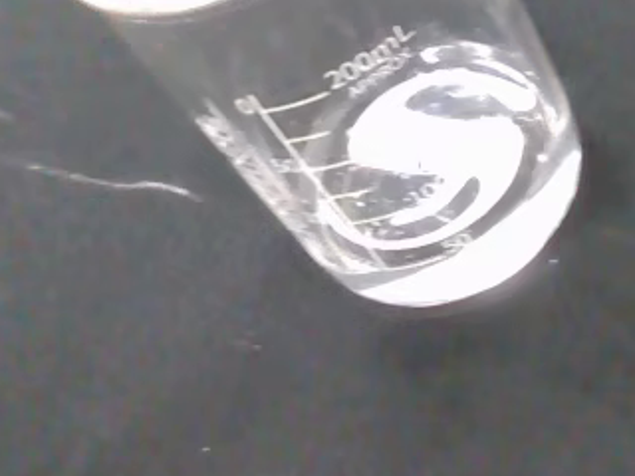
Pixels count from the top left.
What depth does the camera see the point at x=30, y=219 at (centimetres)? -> about 31.9 cm
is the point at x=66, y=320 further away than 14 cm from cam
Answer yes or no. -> yes
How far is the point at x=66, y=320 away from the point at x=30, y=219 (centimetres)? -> about 3.8 cm
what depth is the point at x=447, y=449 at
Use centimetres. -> about 22.9 cm
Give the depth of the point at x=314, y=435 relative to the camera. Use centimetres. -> about 24.4 cm
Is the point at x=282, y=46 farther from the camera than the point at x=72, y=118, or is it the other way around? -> the point at x=72, y=118
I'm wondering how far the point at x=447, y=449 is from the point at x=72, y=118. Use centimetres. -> about 15.7 cm
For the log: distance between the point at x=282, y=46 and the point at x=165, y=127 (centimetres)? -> about 12.6 cm
